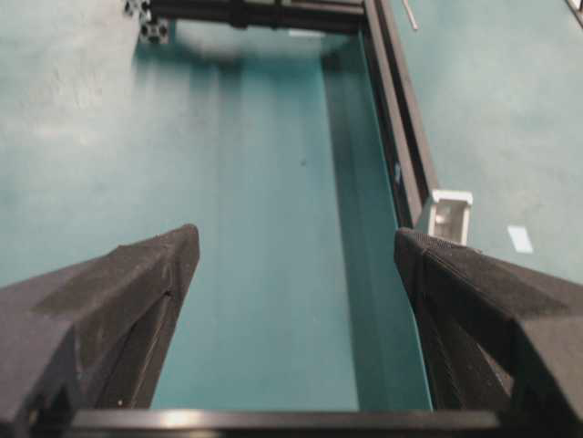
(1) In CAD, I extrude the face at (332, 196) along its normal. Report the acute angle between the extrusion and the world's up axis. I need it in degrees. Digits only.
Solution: 0
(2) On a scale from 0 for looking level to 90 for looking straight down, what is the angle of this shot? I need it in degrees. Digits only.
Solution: 50
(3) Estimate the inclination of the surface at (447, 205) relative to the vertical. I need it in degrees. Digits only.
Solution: 5
